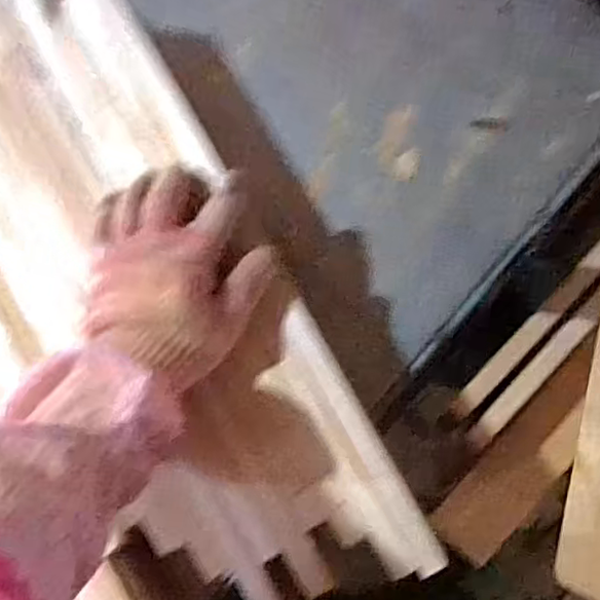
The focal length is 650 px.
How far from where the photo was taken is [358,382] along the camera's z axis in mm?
523

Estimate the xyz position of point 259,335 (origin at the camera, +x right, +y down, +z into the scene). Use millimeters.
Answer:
(-25, 28, 474)

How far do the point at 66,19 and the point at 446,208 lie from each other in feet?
1.05

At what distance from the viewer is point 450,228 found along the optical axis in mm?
549

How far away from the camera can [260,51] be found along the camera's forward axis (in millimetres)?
596

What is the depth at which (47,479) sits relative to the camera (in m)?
0.34

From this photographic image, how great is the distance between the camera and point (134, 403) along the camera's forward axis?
1.273 ft

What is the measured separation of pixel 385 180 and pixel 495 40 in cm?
15.4

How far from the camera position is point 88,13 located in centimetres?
55.6

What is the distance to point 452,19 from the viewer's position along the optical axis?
1.926 feet

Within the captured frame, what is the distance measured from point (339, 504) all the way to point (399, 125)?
327 millimetres

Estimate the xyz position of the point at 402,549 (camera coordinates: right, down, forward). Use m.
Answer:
(0.072, 0.173, 0.425)

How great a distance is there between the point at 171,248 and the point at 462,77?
0.974 ft

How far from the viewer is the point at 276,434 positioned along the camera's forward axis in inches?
18.26

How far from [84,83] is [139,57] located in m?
0.04

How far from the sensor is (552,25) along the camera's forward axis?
0.57m

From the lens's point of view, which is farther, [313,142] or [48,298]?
[313,142]

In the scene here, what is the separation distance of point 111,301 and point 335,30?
317mm

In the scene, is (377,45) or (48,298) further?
(377,45)

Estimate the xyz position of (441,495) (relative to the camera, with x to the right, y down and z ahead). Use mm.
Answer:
(128, 177, 552)
